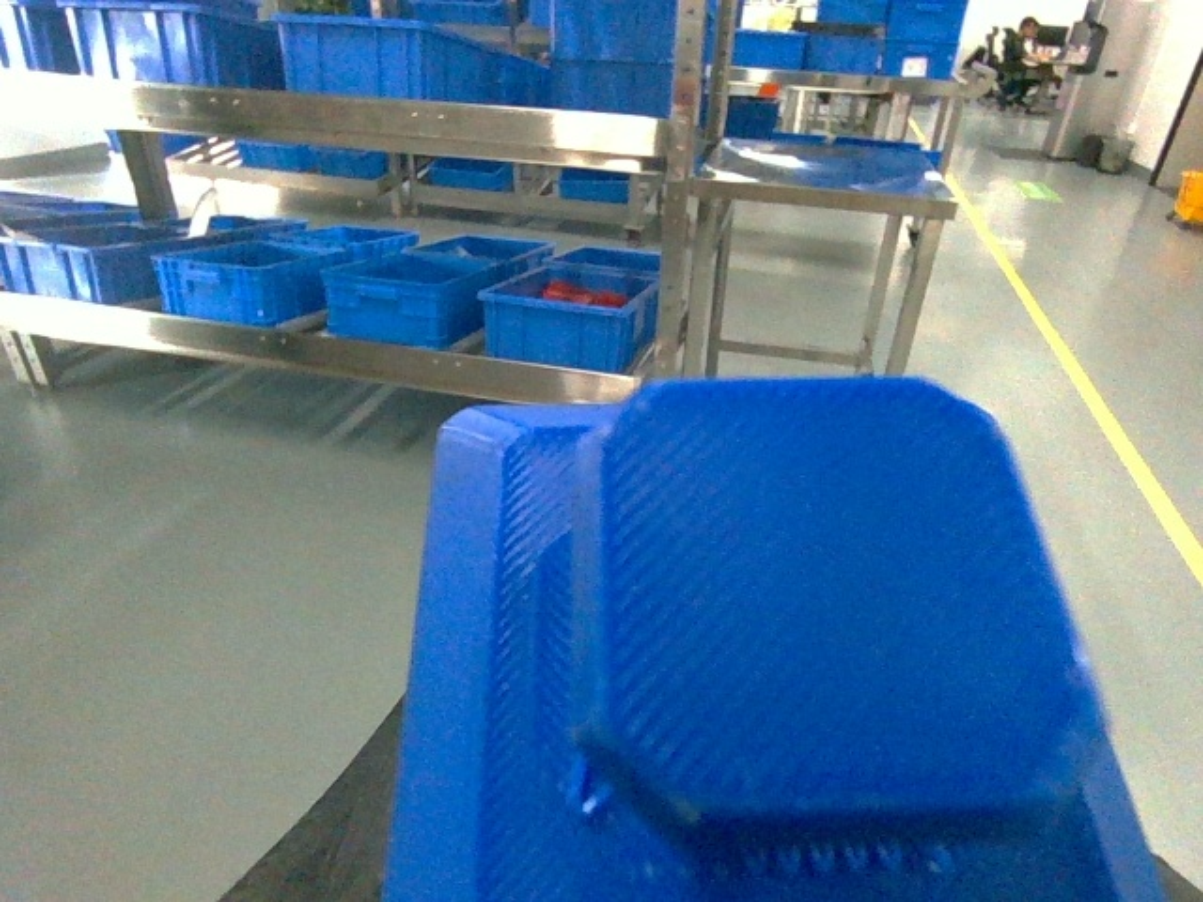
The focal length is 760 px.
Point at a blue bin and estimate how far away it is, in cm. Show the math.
Location: (557, 333)
Endpoints: (486, 304), (646, 325)
Size in pixels = sqrt((646 - 486)^2 + (325 - 304)^2) = 161 px
True size: about 37.7 cm
Distance from the camera = focal length * true size / size in pixels = 760 * 37.7 / 161 = 178.0 cm
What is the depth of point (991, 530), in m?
0.066
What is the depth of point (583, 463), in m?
0.068
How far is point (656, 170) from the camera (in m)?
1.536
